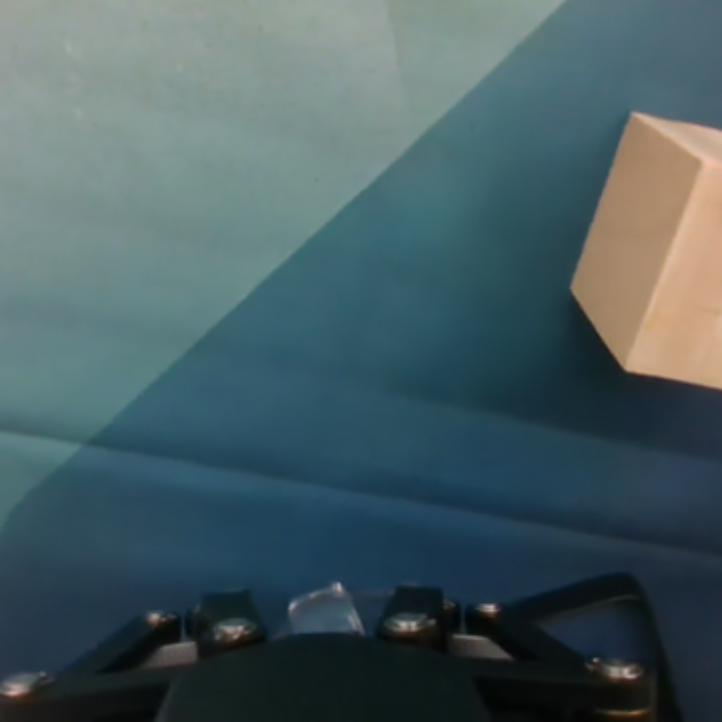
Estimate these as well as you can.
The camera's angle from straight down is 26 degrees.
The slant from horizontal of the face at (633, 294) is 90 degrees.
